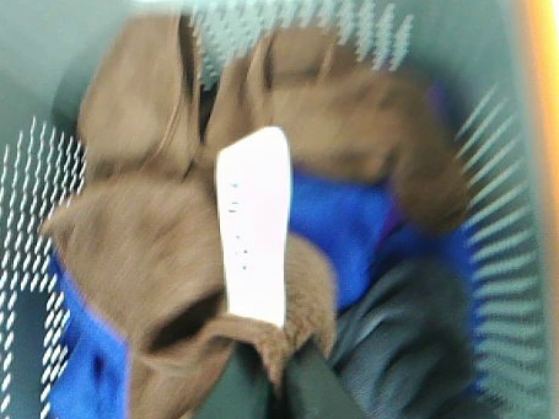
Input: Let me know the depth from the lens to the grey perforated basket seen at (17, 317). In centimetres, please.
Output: 31.8 cm
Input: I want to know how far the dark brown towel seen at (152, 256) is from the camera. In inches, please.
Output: 12.0 in
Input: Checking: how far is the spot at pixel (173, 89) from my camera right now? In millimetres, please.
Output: 313 mm
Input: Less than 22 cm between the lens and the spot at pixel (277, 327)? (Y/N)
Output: Y
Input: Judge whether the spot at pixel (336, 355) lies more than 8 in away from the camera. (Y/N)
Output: Y
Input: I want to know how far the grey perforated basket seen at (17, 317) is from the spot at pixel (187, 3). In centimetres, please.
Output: 18.5 cm
